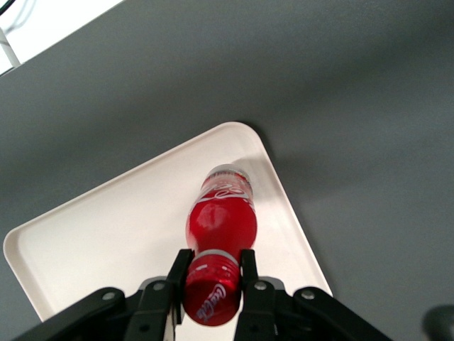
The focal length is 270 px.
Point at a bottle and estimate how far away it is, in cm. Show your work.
Pixel: (221, 224)
Edges: (187, 243), (251, 246)
Size in pixels = √((251 − 187)² + (246 − 243)²) = 64 px
True size ≈ 3.9 cm
Distance = focal length × true size / size in pixels = 270 × 3.9 / 64 = 16.5 cm
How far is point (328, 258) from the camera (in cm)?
31.8
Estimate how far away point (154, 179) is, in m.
0.326
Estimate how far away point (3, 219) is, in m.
0.355
